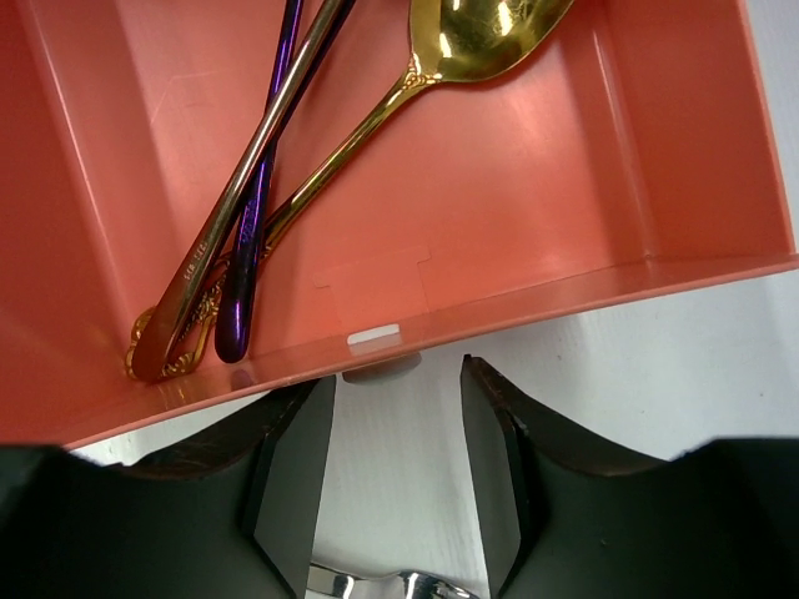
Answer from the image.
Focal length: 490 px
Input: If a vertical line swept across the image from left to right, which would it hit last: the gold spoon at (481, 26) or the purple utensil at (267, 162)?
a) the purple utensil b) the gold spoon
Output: b)
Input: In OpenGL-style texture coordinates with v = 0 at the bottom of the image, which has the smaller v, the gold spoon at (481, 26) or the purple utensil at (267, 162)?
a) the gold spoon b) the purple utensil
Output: b)
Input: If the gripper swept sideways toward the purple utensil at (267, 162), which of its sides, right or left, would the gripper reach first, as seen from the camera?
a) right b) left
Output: a)
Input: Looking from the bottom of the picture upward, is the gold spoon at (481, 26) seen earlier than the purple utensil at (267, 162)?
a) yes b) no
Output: b)
